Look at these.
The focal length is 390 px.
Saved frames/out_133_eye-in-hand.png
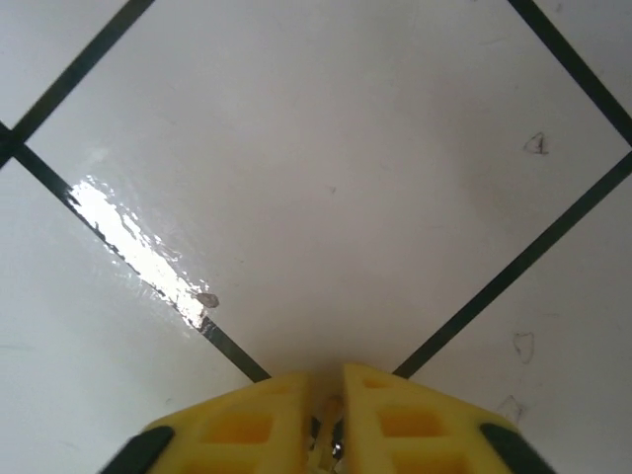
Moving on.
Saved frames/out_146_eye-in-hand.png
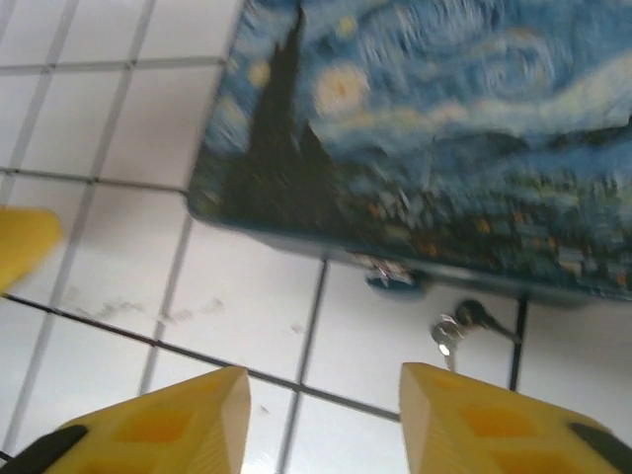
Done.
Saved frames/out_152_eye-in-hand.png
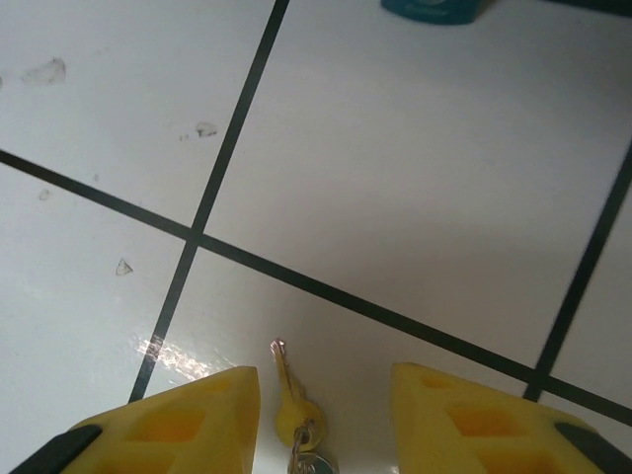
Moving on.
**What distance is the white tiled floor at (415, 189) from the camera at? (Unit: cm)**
Approx. 10.3 cm.

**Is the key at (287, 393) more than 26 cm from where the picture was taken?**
No.

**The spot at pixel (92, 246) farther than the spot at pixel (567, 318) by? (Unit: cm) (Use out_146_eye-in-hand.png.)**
Approx. 10.9 cm.

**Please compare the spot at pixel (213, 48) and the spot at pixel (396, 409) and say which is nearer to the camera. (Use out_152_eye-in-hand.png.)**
The spot at pixel (396, 409).

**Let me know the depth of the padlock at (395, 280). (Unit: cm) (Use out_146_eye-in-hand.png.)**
Approx. 17.3 cm.

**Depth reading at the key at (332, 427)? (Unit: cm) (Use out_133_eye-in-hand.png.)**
Approx. 8.9 cm.

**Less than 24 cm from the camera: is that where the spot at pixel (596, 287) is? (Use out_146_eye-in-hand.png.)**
Yes.

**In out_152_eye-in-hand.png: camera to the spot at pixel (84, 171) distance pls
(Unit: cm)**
Approx. 11.8 cm.

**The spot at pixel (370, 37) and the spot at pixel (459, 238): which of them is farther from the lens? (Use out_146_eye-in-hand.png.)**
The spot at pixel (370, 37).

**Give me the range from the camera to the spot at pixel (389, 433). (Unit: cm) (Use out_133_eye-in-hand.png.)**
Approx. 7.2 cm.

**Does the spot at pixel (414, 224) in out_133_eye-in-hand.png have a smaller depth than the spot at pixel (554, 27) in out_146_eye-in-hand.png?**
Yes.

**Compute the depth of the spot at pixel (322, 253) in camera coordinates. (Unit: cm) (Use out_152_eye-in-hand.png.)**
Approx. 10.7 cm.

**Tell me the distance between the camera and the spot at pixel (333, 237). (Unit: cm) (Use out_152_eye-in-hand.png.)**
Approx. 10.6 cm.

